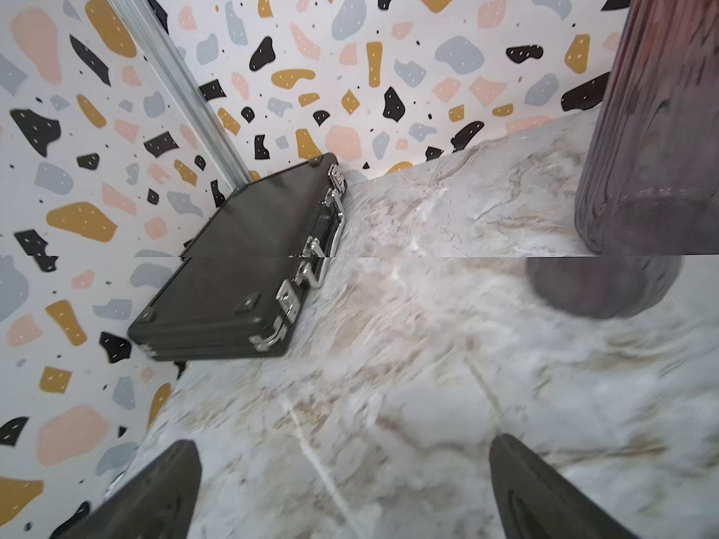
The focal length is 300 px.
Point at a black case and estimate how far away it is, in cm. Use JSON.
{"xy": [224, 309], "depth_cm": 27.8}
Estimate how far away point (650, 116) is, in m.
0.172
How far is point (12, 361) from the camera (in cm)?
28.0
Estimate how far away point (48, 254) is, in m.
0.318
